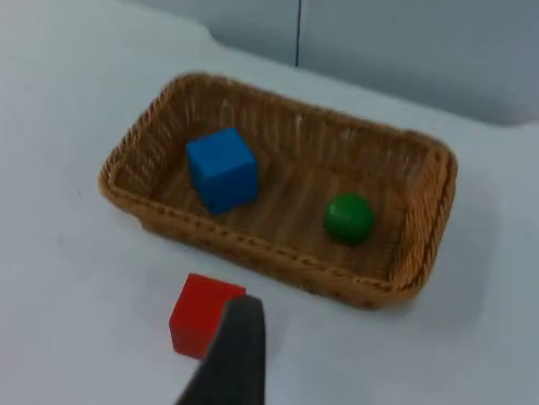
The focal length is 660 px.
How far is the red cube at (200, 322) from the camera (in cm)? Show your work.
True size ≈ 6.4 cm
Opposite edges: (186, 355), (218, 281)
Size in pixels = √((218 − 186)² + (355 − 281)²) = 81 px
Distance from the camera = focal length × true size ÷ size in pixels = 660 × 6.4 ÷ 81 = 52.1 cm
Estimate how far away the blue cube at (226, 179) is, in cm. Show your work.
True size ≈ 7.0 cm
Opposite edges: (210, 135), (236, 205)
Size in pixels = √((236 − 210)² + (205 − 135)²) = 75 px
Distance from the camera = focal length × true size ÷ size in pixels = 660 × 7.0 ÷ 75 = 61.6 cm
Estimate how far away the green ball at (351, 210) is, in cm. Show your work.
True size ≈ 4.3 cm
Opposite edges: (343, 241), (356, 194)
Size in pixels = √((356 − 343)² + (241 − 194)²) = 49 px
Distance from the camera = focal length × true size ÷ size in pixels = 660 × 4.3 ÷ 49 = 57.9 cm
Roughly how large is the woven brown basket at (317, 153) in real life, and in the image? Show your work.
True size ≈ 29.5 cm
Opposite edges: (123, 138), (441, 236)
Size in pixels = √((441 − 123)² + (236 − 138)²) = 333 px
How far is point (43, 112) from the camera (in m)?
0.749
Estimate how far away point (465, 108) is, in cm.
75.2
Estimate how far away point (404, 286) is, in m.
0.502
